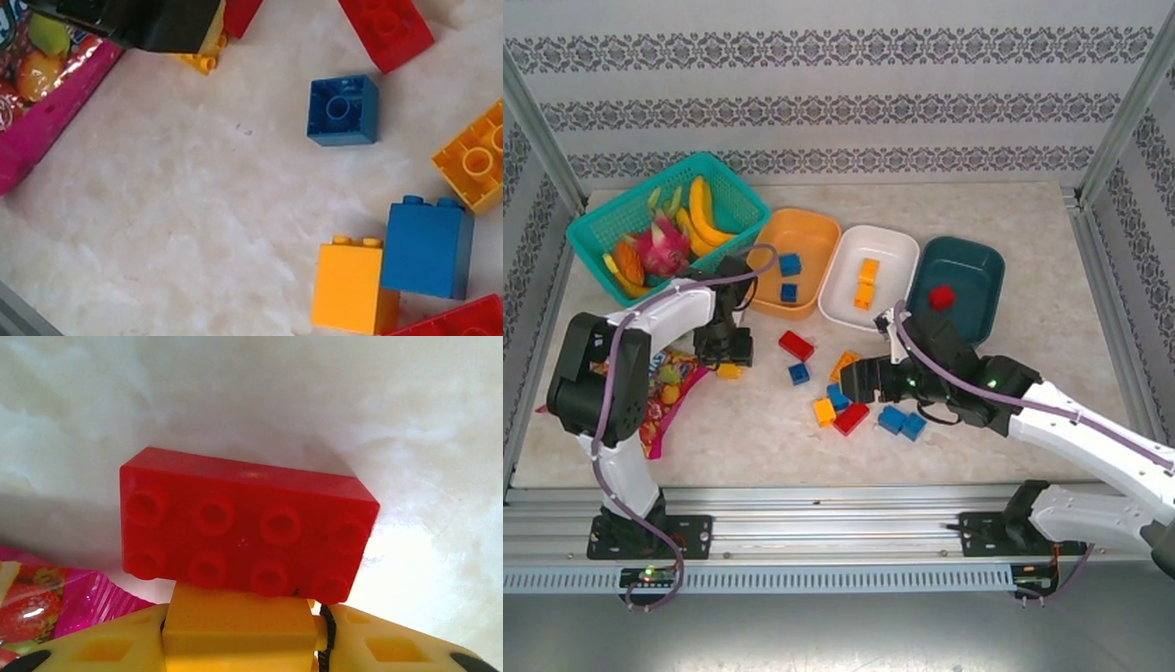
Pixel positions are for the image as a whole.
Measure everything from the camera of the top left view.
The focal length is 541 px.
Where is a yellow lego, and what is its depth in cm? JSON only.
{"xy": [347, 284], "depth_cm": 24.6}
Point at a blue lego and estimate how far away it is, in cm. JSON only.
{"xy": [425, 246], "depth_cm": 23.3}
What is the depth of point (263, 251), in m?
0.308
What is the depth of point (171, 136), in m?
0.361
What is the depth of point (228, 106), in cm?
34.3
